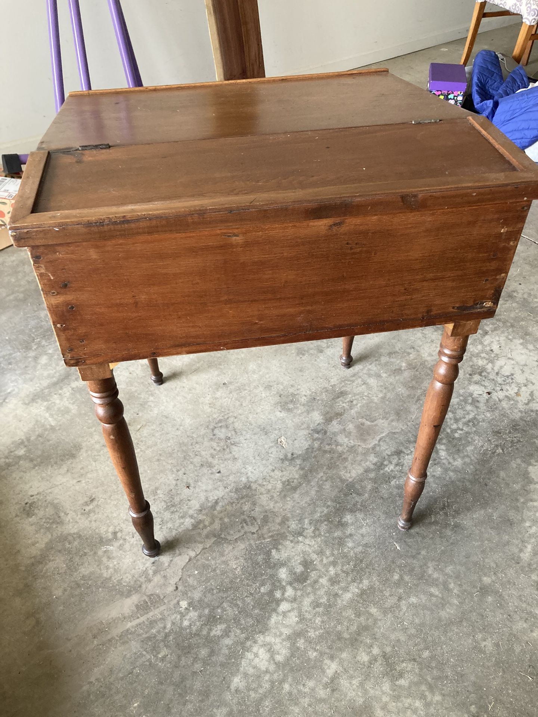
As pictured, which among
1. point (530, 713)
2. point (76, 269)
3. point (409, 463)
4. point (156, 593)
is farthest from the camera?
point (409, 463)

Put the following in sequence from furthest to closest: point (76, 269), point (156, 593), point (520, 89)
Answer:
1. point (520, 89)
2. point (156, 593)
3. point (76, 269)

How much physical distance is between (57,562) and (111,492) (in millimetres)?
234

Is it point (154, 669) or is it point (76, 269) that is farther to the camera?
point (154, 669)

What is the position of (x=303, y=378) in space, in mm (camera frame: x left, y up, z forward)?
(-118, -68, 1927)

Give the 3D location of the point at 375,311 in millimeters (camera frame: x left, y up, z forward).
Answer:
(-198, 88, 1038)

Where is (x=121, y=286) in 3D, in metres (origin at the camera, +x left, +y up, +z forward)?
(0.24, 0.12, 0.92)

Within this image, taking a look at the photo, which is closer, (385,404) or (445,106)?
(445,106)

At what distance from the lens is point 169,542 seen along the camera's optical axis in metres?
1.46

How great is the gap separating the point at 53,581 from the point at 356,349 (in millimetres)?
1227

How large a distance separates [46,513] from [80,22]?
7.12ft

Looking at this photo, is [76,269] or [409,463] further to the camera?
[409,463]

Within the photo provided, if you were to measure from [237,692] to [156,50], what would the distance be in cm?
317

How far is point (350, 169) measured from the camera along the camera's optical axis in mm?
1005

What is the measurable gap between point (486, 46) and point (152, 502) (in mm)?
4881

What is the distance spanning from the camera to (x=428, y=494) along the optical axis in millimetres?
1550

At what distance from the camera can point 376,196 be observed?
885mm

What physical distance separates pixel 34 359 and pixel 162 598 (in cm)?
107

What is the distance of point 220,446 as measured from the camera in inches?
66.9

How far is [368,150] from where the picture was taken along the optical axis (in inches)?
42.6

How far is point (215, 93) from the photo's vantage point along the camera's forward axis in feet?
4.76

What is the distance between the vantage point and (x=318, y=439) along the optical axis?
1706 mm

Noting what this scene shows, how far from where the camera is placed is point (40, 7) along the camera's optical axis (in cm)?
275
